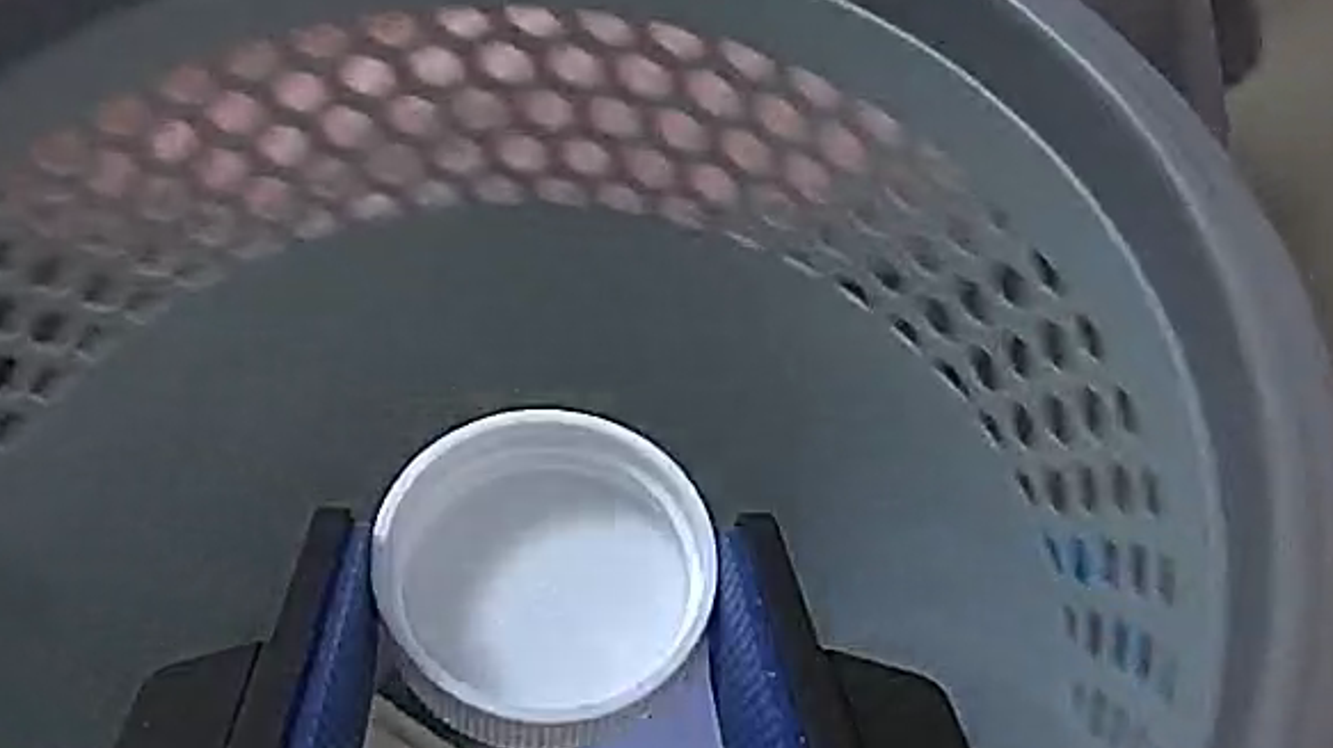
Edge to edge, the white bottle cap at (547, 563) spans 3 centimeters.
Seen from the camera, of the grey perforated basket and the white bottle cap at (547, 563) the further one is the grey perforated basket.
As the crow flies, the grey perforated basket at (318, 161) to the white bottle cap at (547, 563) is 19 centimeters.
